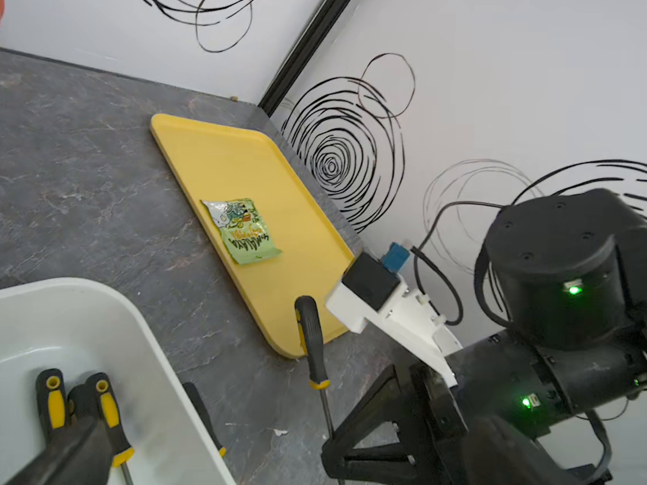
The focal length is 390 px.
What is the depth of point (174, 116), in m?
0.578
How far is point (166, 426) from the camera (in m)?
0.266
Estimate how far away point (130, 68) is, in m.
0.641
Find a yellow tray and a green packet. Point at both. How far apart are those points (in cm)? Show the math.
Yellow tray: at (227, 164), depth: about 61.2 cm
Green packet: at (246, 235), depth: about 51.8 cm
Gap in the image plane: about 10.9 cm
Depth gap = 61.2 - 51.8 = 9.4 cm
Total distance = sqrt(gap in the image plane^2 + depth gap^2) = sqrt(10.9^2 + 9.4^2) = 14.4 cm
